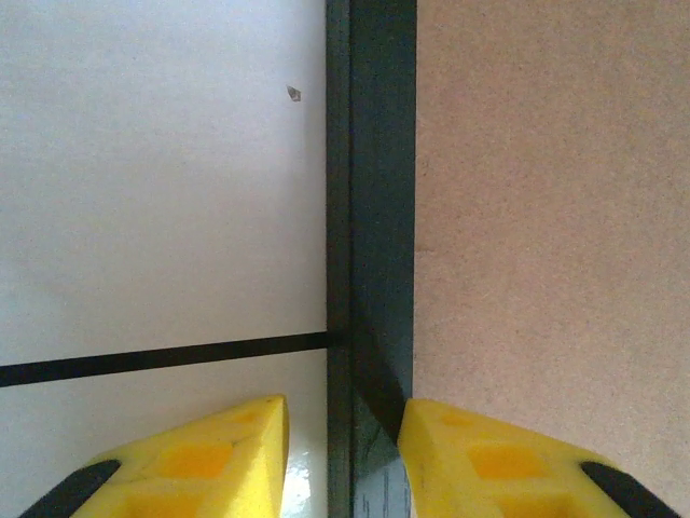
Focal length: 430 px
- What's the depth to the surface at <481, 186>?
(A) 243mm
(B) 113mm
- (B) 113mm
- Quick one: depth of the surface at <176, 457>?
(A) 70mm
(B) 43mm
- (A) 70mm
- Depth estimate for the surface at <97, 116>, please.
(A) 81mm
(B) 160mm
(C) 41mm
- (A) 81mm
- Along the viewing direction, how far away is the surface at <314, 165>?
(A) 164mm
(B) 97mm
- (B) 97mm
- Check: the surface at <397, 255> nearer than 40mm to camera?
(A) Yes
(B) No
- (B) No
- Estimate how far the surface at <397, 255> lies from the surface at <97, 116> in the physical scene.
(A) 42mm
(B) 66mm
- (B) 66mm
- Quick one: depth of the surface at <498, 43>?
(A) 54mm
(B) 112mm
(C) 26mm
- (B) 112mm
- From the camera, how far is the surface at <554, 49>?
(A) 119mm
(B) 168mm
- (A) 119mm
